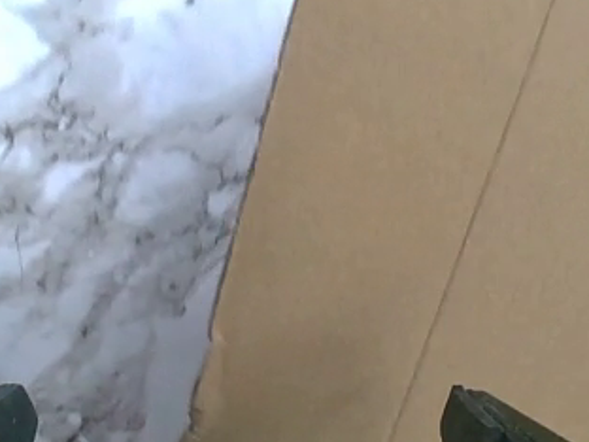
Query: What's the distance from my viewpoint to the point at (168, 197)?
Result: Maybe 29.2 centimetres.
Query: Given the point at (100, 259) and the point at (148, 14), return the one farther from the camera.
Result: Farther: the point at (148, 14)
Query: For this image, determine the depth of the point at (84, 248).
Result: The depth is 26.4 centimetres.
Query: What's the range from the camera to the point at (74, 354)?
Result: Estimated at 24.8 centimetres.
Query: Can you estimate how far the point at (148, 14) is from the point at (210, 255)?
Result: About 10.6 centimetres.
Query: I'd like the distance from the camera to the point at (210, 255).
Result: Looks like 29.4 centimetres.
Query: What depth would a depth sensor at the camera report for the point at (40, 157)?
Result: About 26.7 centimetres.
